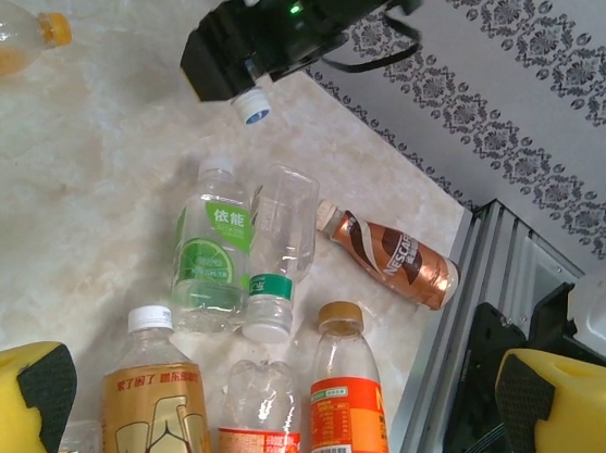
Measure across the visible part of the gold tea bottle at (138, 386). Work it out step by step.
Physical size ~ 6.1 cm
Edges: (102, 386), (201, 386)
Apparent size = 201 - 102 = 99 px
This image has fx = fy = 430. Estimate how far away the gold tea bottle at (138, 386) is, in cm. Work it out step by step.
Distance from the camera = focal length * physical size / apparent size = 430 * 6.1 / 99 = 26.5 cm
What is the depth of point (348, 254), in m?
0.472
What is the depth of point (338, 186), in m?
0.526
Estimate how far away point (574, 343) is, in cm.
34.2
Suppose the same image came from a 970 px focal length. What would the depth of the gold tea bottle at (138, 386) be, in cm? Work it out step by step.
Distance from the camera = focal length * physical size / apparent size = 970 * 6.1 / 99 = 59.8 cm
